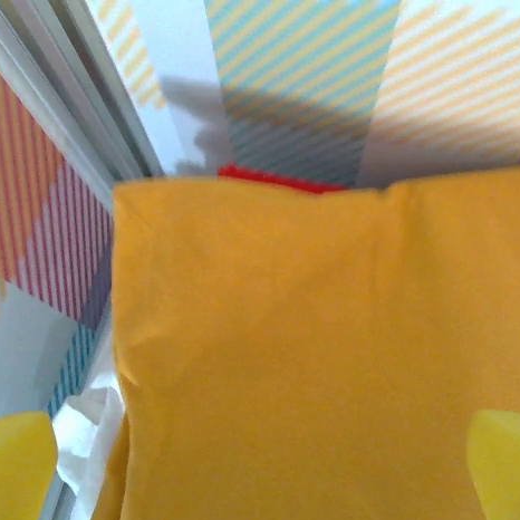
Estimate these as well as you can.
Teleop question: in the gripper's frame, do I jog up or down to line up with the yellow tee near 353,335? The gripper should go down.
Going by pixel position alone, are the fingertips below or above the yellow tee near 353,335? In the image, the fingertips are below the yellow tee near 353,335.
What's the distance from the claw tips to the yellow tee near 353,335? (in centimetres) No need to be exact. About 12 centimetres from the yellow tee near 353,335.
